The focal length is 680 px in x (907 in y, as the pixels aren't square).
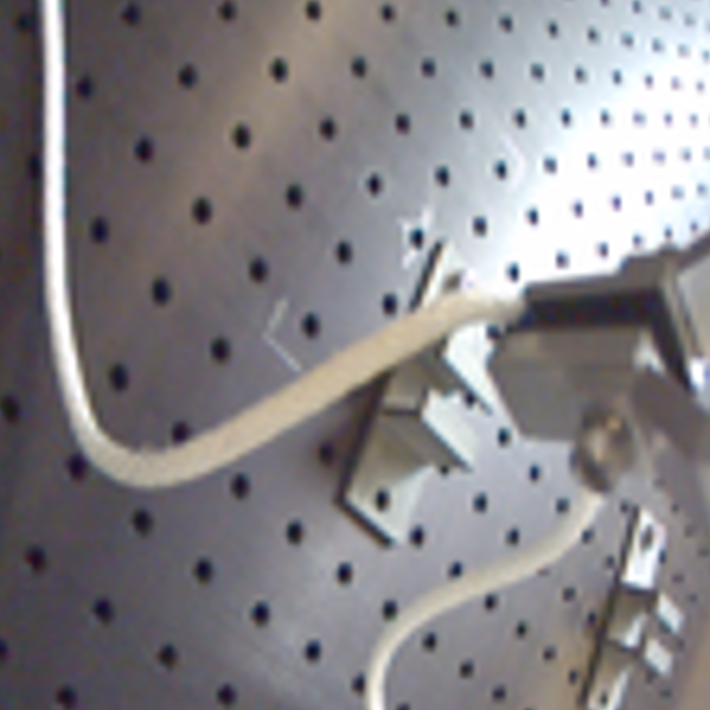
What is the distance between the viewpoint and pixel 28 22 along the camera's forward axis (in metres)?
0.181

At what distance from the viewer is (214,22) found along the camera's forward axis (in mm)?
214

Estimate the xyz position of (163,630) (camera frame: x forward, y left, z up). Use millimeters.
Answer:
(202, 62, -66)

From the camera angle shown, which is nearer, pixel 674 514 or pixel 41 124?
pixel 41 124

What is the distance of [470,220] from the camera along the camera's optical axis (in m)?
0.276

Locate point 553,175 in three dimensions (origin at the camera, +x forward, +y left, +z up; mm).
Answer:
(307, -94, 64)

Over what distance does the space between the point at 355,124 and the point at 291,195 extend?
0.105 feet

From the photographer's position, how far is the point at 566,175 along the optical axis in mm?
312

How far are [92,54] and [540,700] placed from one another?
28.1 cm

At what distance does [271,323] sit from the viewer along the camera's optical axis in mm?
226

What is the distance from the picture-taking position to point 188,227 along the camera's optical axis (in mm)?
210

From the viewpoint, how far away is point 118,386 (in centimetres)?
20.4

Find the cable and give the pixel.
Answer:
(265, 418)

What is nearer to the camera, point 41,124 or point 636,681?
point 41,124

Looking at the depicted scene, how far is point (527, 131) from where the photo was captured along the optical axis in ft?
0.975

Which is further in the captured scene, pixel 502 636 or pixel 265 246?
pixel 502 636

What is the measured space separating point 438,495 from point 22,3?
202 millimetres

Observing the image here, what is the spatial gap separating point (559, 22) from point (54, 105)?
245 mm

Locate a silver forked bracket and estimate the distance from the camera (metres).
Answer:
(412,457), 0.253 metres
